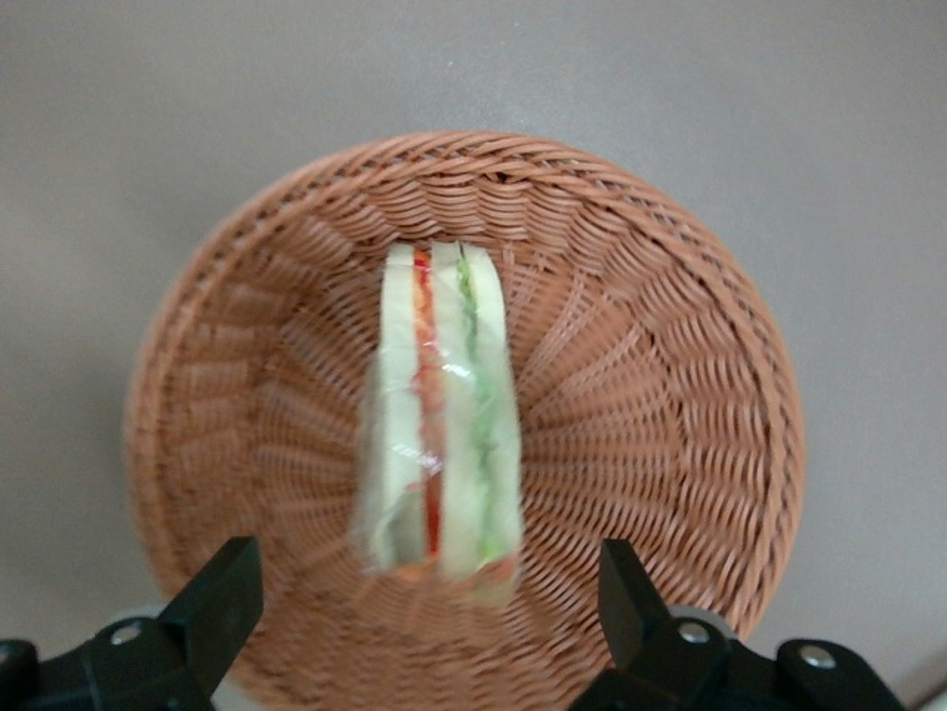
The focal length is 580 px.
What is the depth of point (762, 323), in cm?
23.1
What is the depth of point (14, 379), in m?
0.309
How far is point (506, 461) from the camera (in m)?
0.191
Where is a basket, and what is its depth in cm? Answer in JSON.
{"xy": [656, 391], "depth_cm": 27.9}
